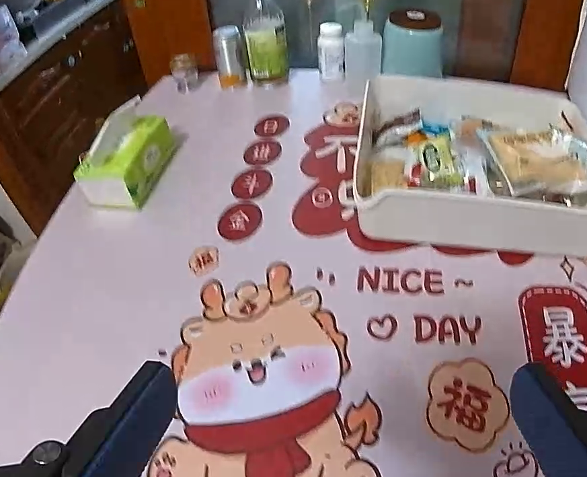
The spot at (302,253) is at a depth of 46.2 centimetres.
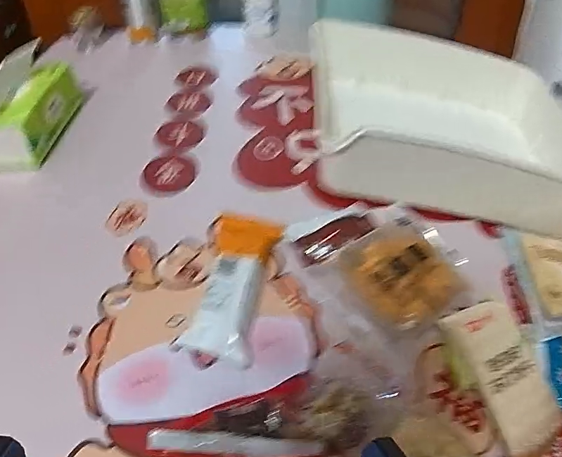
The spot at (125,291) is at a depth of 32.4 centimetres.
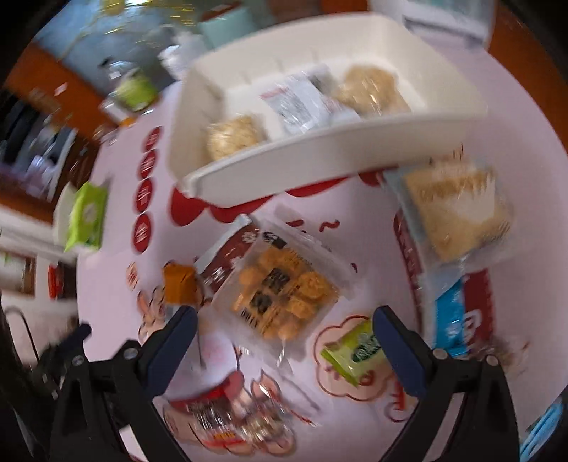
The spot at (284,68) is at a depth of 26.4 centimetres.
